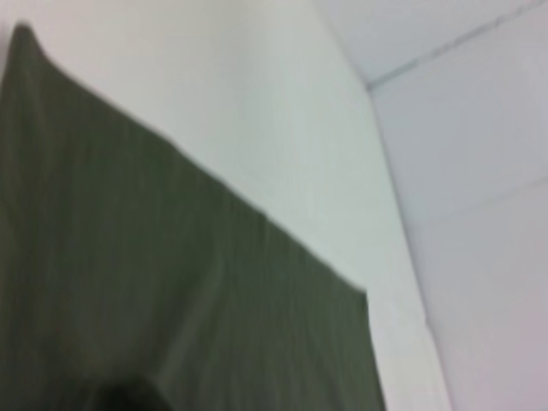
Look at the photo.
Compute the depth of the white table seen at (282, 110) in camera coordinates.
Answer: 70.9 centimeters
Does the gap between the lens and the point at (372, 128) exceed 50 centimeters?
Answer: yes
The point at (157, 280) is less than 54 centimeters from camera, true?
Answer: yes
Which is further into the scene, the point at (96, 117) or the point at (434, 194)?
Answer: the point at (434, 194)
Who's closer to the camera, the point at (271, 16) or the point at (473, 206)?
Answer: the point at (271, 16)
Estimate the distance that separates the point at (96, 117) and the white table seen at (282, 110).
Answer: 39.6 centimeters
